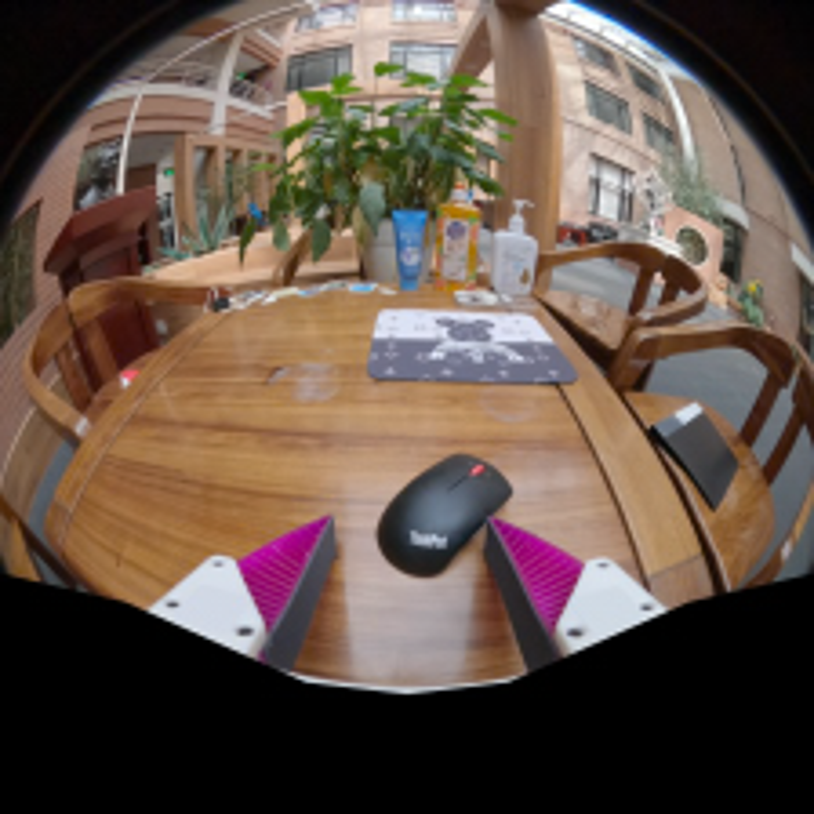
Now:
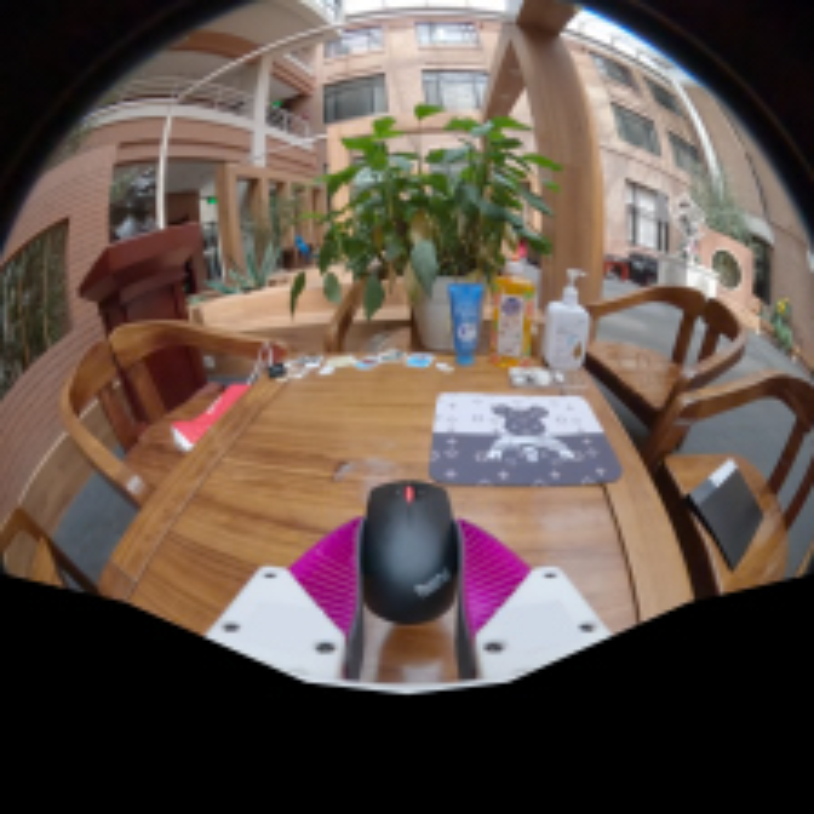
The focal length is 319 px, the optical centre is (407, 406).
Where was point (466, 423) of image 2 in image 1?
[408, 331]
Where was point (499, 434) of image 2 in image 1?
[442, 339]
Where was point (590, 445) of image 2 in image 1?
[540, 351]
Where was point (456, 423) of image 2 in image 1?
[397, 331]
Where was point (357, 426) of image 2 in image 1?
[296, 339]
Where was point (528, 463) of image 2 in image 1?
[474, 363]
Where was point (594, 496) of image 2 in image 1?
[549, 394]
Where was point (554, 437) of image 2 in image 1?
[501, 344]
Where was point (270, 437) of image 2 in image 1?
[208, 356]
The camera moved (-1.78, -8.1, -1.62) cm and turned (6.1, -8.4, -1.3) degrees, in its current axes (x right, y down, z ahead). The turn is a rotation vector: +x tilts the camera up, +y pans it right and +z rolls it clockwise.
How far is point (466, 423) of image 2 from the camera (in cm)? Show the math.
Same point in image 1: (408, 331)
Lens distortion: small
Corrected for the turn = (408, 331) rotated by (-6.1, 8.4, 1.3) degrees = (456, 366)
Disparity in y = 366 - 423 = -57 px
Pixels from centre = 366 - 406 = -40 px
Depth = (focal length · move down - pixels from centre · move ahead) / disparity = (319 · (-8.1) - (-40) · (-1.62)) / (-57) = (-2583.9 - 64.8) / (-57) = -2648.7 / (-57) = 46.5 cm
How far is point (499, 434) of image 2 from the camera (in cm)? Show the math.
Same point in image 1: (442, 339)
Lens distortion: small
Corrected for the turn = (442, 339) rotated by (-6.1, 8.4, 1.3) degrees = (491, 374)
Disparity in y = 374 - 434 = -60 px
Pixels from centre = 374 - 406 = -32 px
Depth = (focal length · move down - pixels from centre · move ahead) / disparity = (319 · (-8.1) - (-32) · (-1.62)) / (-60) = (-2583.9 - 51.84) / (-60) = -2635.74 / (-60) = 43.9 cm
